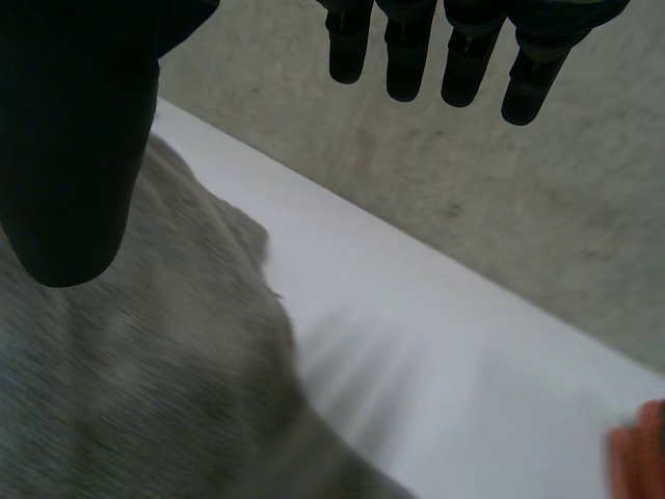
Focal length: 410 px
1. Report the depth value at the point at (x=584, y=327). Round it.
24 inches
2. Can you tell how far the point at (x=516, y=151) is from the camera? Round it.
23 inches
3. From this vantage point, how far off is the point at (x=235, y=173)? Round it.
24 inches
4. What distance separates the point at (x=633, y=64) from the camera? Round it.
20 inches
